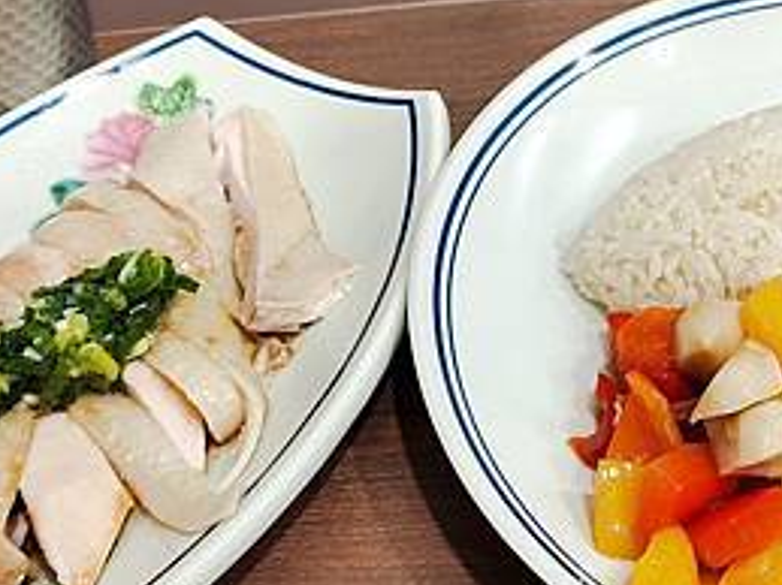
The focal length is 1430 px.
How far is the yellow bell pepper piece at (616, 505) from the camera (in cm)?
30.4
